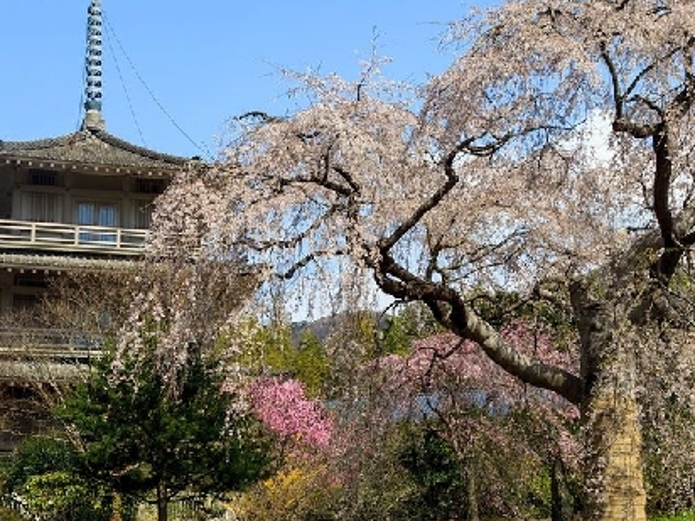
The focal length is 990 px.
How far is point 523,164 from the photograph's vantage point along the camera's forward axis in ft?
35.0

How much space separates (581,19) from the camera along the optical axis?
9840 mm

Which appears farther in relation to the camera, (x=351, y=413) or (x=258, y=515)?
(x=258, y=515)

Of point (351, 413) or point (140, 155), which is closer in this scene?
point (351, 413)

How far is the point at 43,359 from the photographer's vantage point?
20.5 meters

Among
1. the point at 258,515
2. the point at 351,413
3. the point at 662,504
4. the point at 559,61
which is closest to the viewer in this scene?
the point at 559,61

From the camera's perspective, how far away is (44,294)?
22777 mm

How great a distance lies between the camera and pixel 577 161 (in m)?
10.7

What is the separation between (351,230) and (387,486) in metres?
8.61

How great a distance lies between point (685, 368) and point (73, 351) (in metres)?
14.6

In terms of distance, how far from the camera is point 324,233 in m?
10.0

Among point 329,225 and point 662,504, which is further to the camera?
point 662,504

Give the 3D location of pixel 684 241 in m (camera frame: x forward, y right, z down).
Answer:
(10.87, 3.73, -0.21)

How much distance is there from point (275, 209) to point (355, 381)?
3.68m

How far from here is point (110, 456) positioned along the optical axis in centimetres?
1331

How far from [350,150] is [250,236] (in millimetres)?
1335

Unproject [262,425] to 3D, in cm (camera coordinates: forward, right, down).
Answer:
(1821, -156, 303)

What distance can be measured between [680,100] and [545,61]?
4.39 feet

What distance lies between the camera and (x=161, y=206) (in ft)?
34.7

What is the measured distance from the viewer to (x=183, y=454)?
13707 mm

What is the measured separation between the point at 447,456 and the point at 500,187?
9414mm

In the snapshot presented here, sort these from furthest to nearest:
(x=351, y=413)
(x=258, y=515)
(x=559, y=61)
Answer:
(x=258, y=515), (x=351, y=413), (x=559, y=61)

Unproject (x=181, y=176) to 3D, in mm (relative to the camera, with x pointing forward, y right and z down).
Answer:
(10806, -1777, -901)
